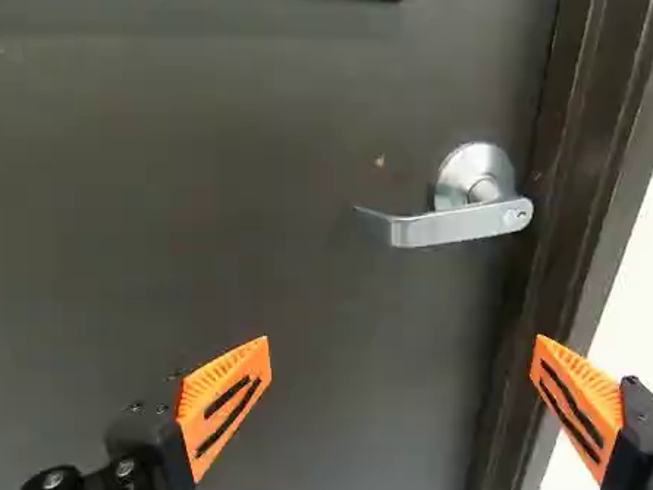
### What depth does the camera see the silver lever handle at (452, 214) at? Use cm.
24.9 centimetres.

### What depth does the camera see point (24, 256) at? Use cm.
27.9 centimetres.

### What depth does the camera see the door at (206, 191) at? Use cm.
28.2 centimetres.

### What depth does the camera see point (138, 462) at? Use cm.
11.2 centimetres.

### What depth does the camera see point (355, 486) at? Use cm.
46.1 centimetres.

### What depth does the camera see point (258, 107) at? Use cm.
26.5 centimetres.

